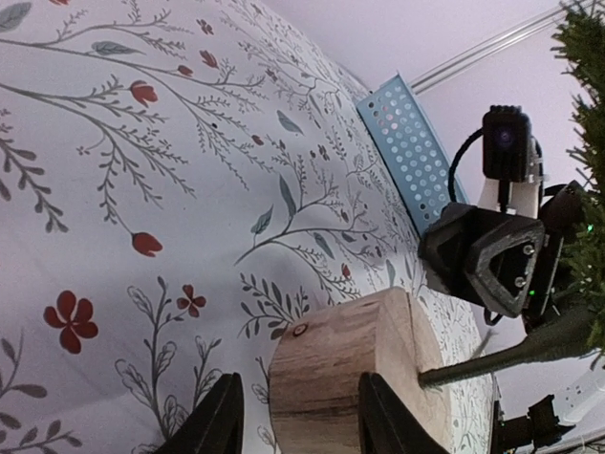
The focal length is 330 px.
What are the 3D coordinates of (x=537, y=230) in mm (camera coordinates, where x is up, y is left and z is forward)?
(-3, -146, 167)

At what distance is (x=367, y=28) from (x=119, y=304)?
0.57 m

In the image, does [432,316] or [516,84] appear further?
[516,84]

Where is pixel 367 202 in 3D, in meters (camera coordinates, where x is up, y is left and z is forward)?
(0.024, -0.064, 0.317)

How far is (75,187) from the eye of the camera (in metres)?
0.09

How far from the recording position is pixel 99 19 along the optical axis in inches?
4.65

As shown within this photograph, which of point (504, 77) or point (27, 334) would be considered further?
point (504, 77)

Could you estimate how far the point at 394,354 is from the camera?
0.12 m

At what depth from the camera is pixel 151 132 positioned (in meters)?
0.13

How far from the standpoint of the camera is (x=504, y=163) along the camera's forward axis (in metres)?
0.20

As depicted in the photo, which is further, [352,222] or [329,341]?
[352,222]

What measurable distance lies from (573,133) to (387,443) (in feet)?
2.71

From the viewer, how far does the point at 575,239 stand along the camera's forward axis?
21.3 cm

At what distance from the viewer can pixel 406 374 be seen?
0.12 m

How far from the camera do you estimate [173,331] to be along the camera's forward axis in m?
0.10

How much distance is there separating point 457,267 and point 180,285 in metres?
0.17

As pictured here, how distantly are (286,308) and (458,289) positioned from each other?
0.13 meters

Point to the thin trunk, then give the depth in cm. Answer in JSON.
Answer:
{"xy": [504, 359], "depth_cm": 10.7}
